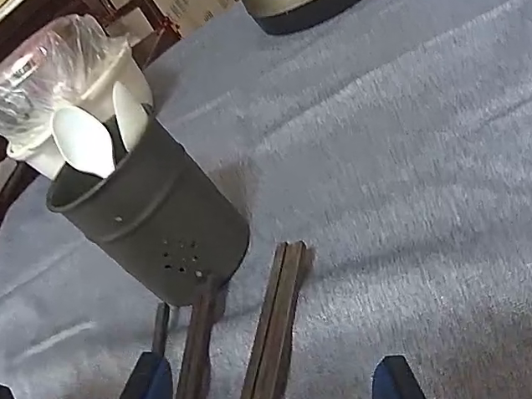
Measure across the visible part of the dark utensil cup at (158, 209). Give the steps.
Physical size ≈ 7.1 cm
Endpoints: (110, 256), (201, 170)
Size in the image = √((201 − 110)² + (256 − 170)²) = 125 px
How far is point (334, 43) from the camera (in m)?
0.43
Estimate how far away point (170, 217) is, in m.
0.27
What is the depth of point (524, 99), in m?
0.26
